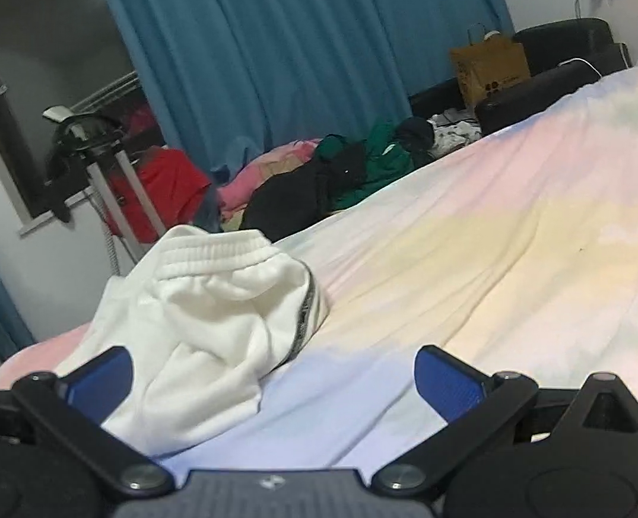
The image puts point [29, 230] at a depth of 1.8 meters.
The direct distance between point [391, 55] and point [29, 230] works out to 1.9 meters.
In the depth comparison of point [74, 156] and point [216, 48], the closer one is point [74, 156].
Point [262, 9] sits 1.6 meters from the camera.
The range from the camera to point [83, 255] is 1.9 meters.
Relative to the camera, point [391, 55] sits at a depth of 1.8 meters.
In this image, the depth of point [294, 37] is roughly 1.7 meters.
